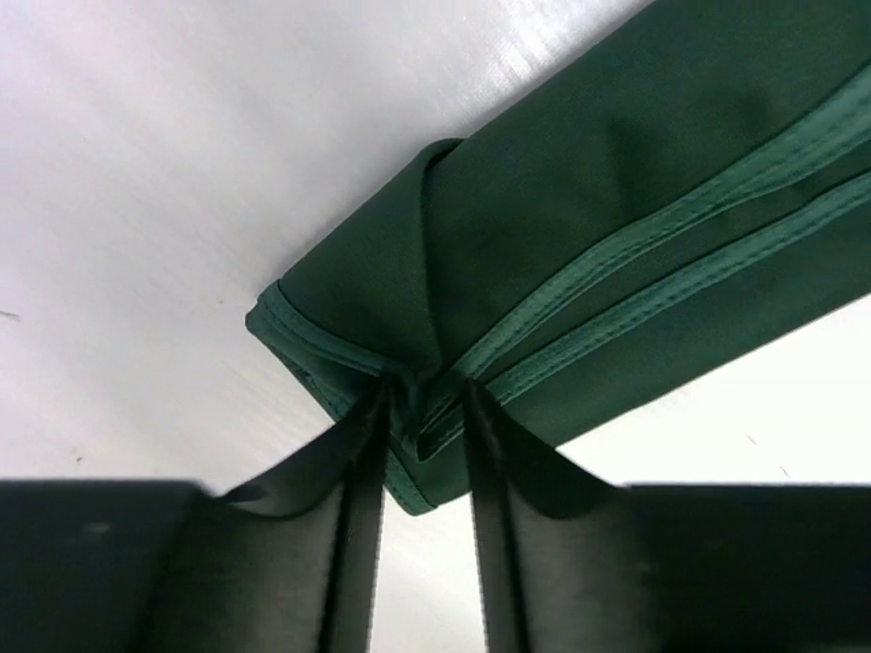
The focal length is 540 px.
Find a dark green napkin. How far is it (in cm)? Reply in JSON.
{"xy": [663, 211], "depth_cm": 13.1}
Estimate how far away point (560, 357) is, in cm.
14.7
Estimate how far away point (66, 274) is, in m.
0.153
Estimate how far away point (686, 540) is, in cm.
3.2
